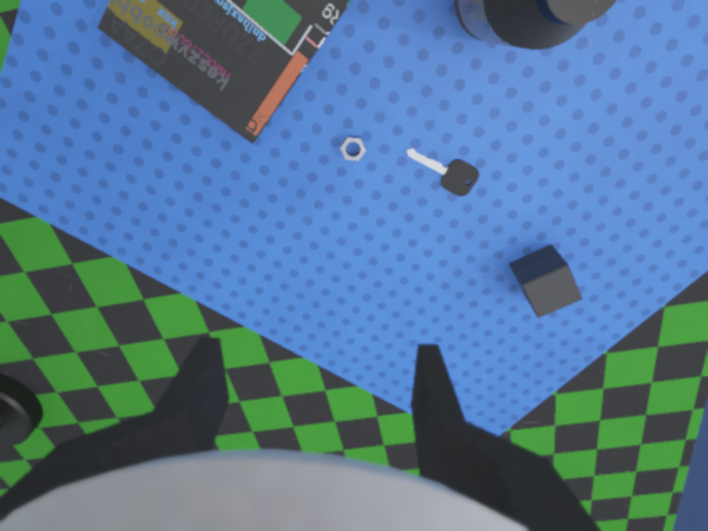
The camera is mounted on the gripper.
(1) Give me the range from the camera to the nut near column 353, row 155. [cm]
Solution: 32 centimetres
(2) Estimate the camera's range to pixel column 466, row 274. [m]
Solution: 0.38 metres
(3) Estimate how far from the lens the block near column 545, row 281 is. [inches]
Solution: 13 inches
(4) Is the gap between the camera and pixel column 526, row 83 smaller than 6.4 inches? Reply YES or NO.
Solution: NO
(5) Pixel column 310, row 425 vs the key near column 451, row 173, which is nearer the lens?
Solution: the key near column 451, row 173
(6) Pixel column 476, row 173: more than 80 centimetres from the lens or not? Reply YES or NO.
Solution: NO
